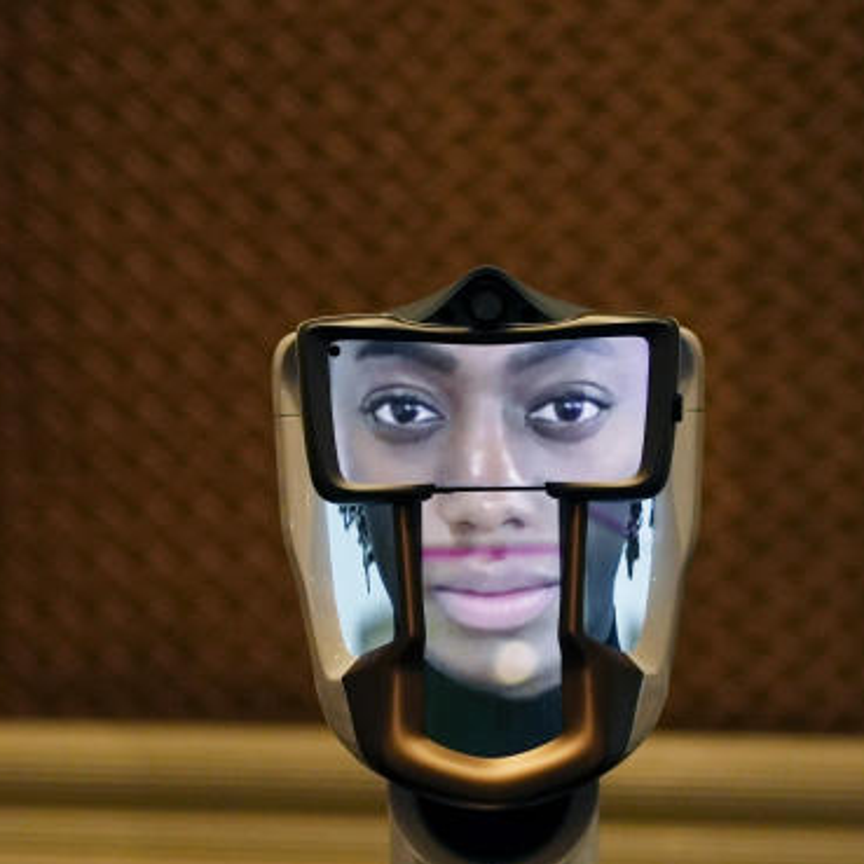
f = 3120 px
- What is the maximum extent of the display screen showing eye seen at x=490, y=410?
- Along its longest axis, the display screen showing eye seen at x=490, y=410 measures 0.16 meters.
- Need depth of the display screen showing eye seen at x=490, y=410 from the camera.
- The display screen showing eye seen at x=490, y=410 has a depth from the camera of 1.57 meters.
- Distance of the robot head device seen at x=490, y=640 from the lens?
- From the viewpoint of this photo, the robot head device seen at x=490, y=640 is 1.59 meters away.
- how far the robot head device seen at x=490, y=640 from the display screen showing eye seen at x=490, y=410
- The real-world distance between the robot head device seen at x=490, y=640 and the display screen showing eye seen at x=490, y=410 is approximately 0.12 meters.
